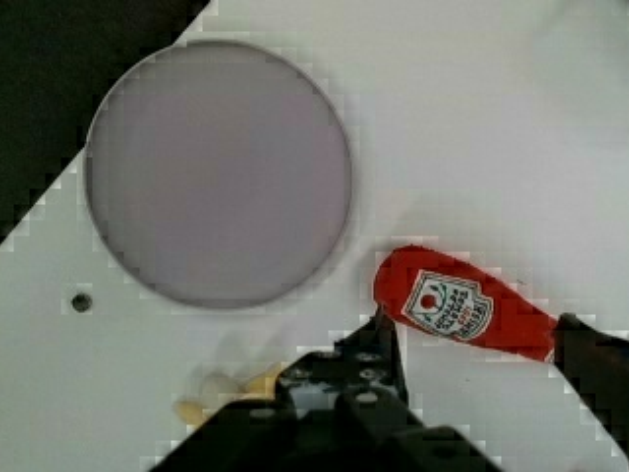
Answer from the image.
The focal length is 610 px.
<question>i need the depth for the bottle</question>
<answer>536 mm</answer>
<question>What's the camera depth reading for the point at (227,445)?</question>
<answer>97 mm</answer>
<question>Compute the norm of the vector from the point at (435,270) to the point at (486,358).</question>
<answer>108 mm</answer>
